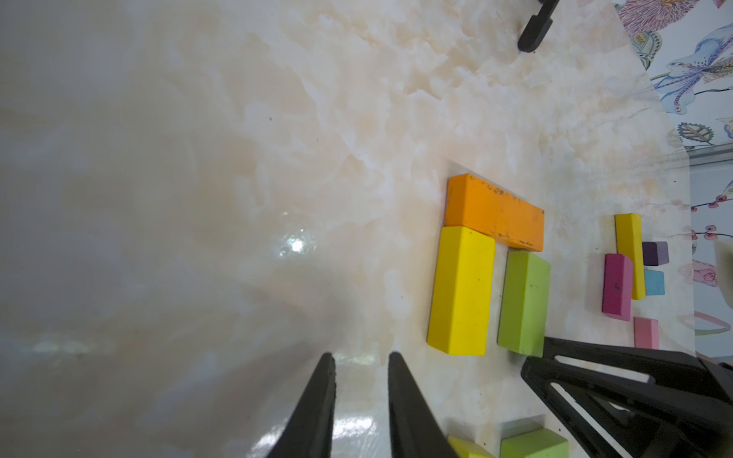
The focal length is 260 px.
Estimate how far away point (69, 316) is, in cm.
6.9
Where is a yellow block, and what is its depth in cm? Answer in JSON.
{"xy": [462, 290], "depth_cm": 13.1}
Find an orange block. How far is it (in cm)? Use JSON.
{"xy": [482, 207], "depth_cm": 14.4}
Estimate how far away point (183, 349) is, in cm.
8.2
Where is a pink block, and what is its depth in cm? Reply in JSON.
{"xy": [619, 266], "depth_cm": 26.6}
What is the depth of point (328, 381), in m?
0.08
